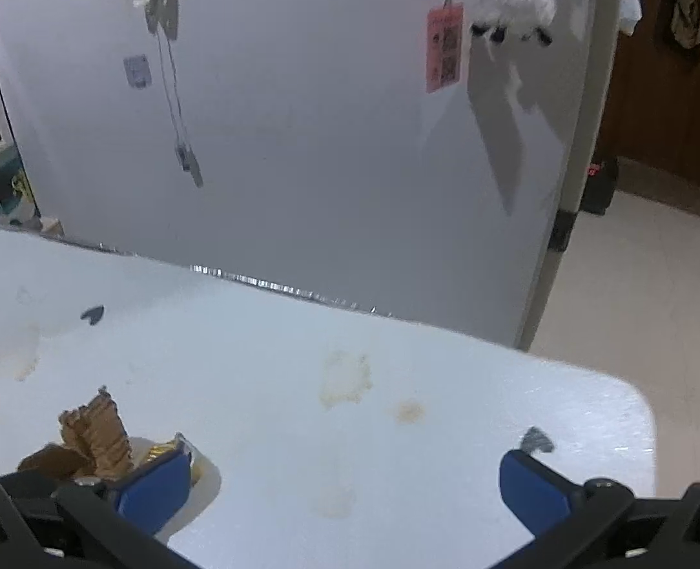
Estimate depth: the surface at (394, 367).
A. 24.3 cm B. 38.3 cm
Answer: B.
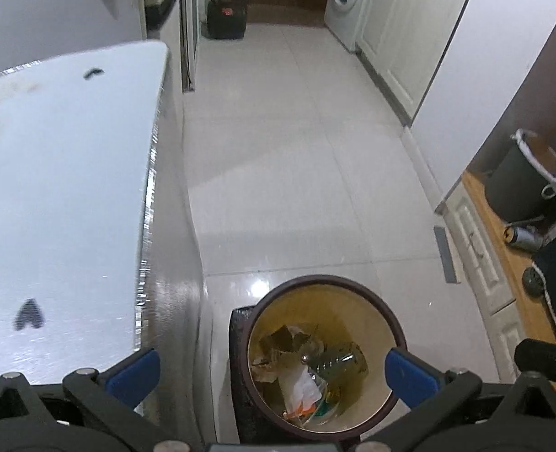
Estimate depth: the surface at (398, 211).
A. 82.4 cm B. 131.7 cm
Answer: B.
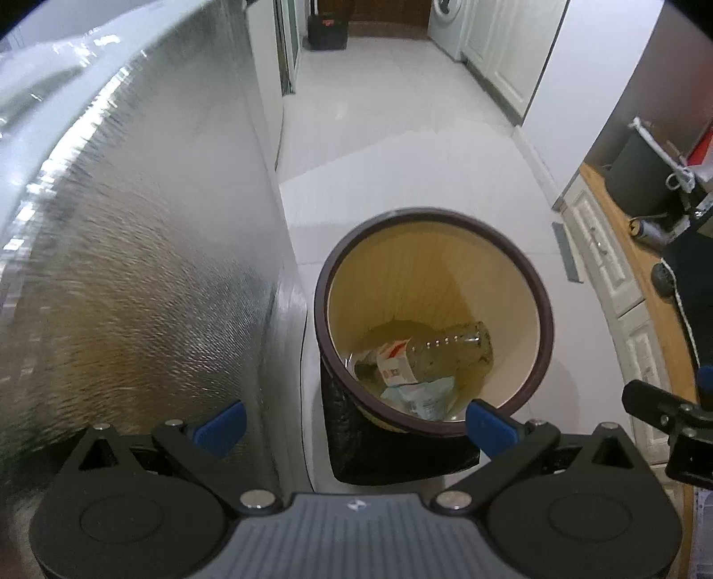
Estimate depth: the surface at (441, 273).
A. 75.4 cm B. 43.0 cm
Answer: B.
